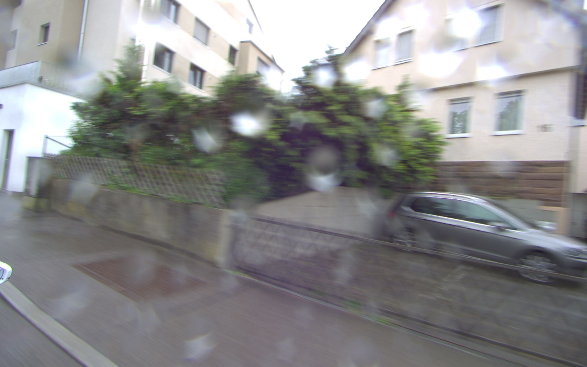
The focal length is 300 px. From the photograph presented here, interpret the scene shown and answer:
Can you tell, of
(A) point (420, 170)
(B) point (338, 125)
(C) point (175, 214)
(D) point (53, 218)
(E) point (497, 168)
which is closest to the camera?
(C) point (175, 214)

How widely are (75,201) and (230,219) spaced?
474 cm

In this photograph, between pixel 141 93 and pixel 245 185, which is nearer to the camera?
pixel 245 185

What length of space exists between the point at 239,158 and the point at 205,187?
0.82 metres

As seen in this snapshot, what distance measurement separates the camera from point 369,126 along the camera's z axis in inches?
272

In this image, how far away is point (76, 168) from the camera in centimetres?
737

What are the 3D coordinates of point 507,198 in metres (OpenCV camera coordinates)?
(6.21, 0.19, 8.83)

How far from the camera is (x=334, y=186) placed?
826 centimetres

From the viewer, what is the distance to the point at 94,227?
6641 mm

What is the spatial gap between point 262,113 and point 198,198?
178 centimetres

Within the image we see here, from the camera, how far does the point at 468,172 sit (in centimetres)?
1064

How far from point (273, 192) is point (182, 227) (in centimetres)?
181

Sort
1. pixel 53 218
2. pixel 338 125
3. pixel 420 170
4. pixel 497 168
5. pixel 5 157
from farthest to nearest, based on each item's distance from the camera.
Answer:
pixel 5 157 > pixel 497 168 > pixel 420 170 > pixel 53 218 > pixel 338 125

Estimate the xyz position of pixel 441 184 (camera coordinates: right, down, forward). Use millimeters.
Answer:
(5442, -248, 11213)

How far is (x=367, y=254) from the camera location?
24.2 ft

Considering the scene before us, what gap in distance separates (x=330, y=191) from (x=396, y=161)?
1988mm

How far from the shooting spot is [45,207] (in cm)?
767

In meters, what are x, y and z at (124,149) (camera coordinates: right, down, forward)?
(-3.71, -0.88, 6.58)

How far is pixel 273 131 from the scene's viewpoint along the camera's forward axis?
5.10 metres

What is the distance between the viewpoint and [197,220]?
5041mm

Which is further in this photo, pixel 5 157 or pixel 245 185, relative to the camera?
pixel 5 157

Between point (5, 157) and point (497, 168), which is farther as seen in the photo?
point (5, 157)

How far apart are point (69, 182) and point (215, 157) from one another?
4.53 meters
